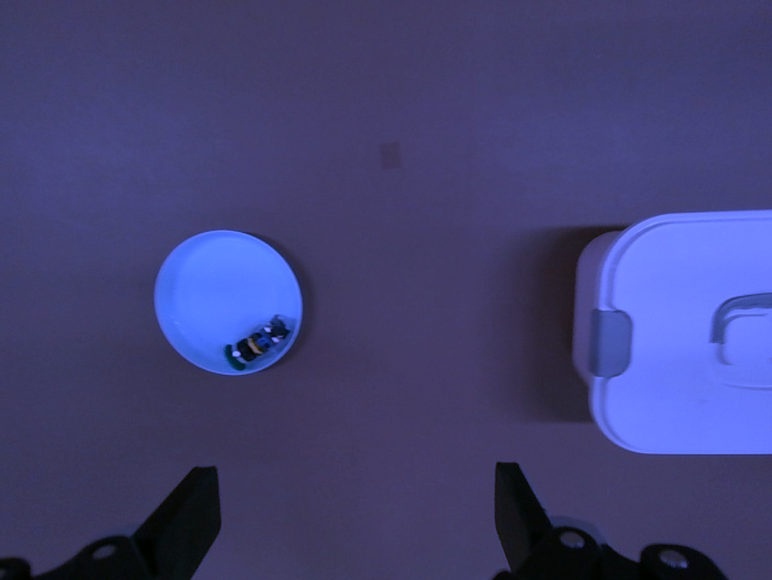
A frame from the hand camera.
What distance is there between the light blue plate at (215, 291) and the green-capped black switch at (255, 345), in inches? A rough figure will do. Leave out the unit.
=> 4
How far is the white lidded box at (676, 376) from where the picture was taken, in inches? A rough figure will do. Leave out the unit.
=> 17
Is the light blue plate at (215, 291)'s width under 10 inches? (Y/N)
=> Y
